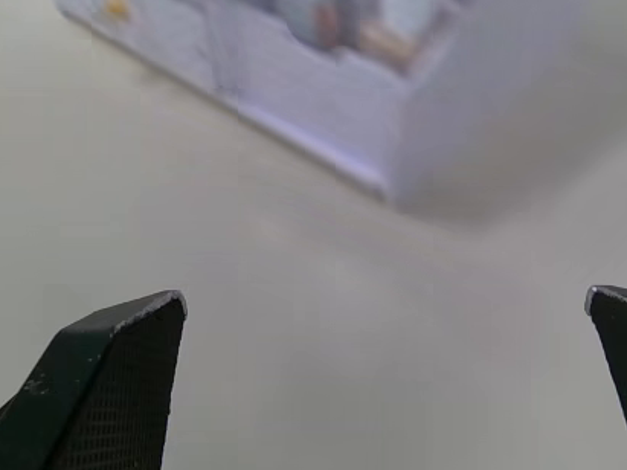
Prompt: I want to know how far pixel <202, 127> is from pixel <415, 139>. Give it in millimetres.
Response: roughly 125 millimetres

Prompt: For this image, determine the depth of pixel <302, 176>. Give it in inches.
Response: The depth is 12.1 inches.

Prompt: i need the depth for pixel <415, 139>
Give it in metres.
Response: Roughly 0.268 metres.

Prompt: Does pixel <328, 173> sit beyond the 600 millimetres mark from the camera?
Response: nope

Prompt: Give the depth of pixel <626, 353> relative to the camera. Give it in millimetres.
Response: Close to 89 millimetres.

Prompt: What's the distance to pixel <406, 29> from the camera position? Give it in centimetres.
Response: Roughly 24.8 centimetres from the viewpoint.

